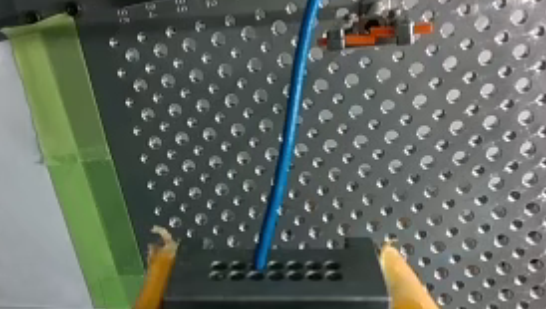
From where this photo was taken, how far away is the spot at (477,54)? Approximately 14.5 inches.
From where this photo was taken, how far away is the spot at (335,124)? Approximately 15.4 inches.
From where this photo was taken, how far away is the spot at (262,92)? Approximately 15.6 inches.
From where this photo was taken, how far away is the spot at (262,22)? Approximately 15.0 inches.
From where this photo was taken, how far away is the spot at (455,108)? Approximately 14.9 inches.
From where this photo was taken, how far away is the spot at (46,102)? Approximately 16.5 inches.
